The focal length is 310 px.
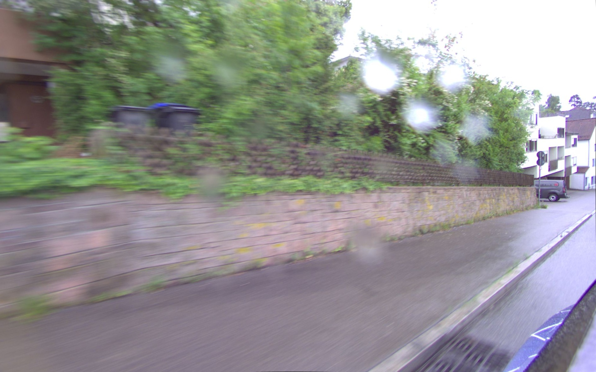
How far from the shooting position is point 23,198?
285cm

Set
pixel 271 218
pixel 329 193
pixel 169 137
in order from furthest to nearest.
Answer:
pixel 329 193, pixel 271 218, pixel 169 137

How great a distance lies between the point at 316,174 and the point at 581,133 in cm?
5796

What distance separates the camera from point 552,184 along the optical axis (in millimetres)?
26626

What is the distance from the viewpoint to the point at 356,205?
6.02 meters

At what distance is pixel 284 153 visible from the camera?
5703 mm

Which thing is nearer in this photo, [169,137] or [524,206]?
[169,137]

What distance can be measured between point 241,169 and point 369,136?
14.9 feet

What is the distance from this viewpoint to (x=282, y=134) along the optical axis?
5.25m

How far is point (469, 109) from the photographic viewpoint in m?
11.3

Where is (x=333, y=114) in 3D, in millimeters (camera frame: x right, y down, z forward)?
(863, -1440, 6745)

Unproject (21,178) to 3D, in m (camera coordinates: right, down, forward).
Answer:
(-2.47, -0.04, 2.79)

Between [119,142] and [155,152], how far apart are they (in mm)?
380

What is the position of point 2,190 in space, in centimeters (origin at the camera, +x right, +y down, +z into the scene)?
(-256, 6, 271)

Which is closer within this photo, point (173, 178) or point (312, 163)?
point (173, 178)

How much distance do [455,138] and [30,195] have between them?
11.9 m

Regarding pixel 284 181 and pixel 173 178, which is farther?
pixel 284 181

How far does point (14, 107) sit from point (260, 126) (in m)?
6.97

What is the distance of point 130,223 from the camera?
343 cm

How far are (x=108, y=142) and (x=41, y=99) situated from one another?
261 inches

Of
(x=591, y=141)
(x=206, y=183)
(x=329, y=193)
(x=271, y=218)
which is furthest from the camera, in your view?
(x=591, y=141)

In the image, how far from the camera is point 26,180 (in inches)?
111

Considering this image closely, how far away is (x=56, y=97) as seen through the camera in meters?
6.62
